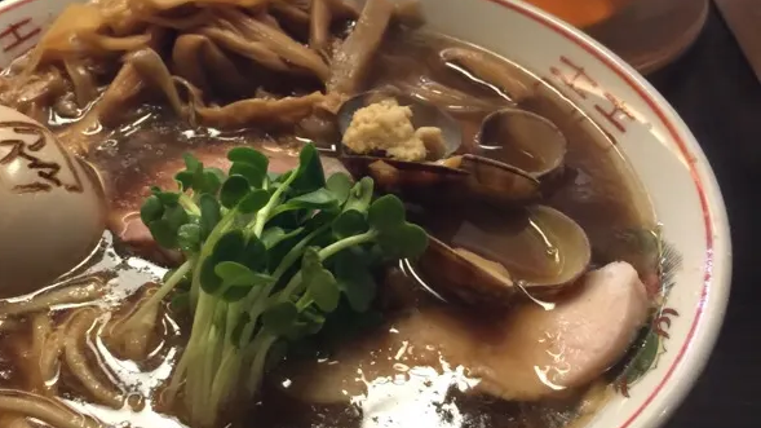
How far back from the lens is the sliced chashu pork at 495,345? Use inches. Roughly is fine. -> roughly 16 in
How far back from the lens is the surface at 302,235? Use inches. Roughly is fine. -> roughly 15 in
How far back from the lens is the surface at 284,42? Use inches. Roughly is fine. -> roughly 20 in
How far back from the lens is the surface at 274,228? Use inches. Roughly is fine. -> roughly 15 in
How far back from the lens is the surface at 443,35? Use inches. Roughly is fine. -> roughly 20 in
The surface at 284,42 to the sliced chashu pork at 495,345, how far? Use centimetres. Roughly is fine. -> roughly 14 cm
